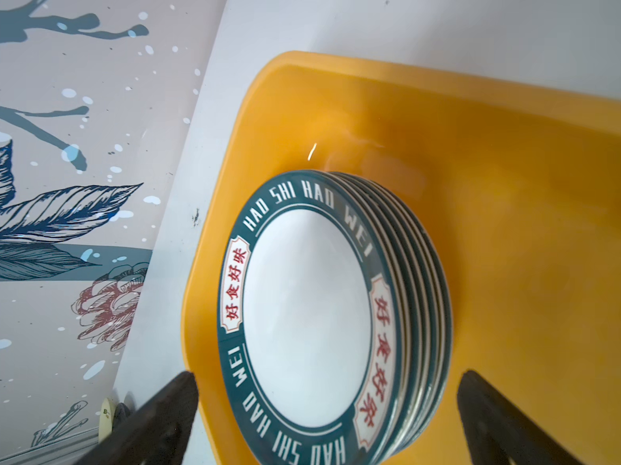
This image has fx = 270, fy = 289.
From the end effector fingertips to the top plate at (307, 315) it is 8 cm.
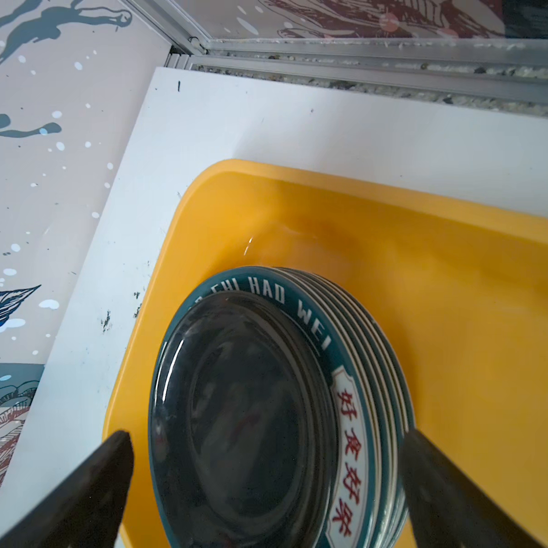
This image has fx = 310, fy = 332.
From the end effector fingertips to the mustard-yellow plastic bin at (493, 332) it is 13 cm.
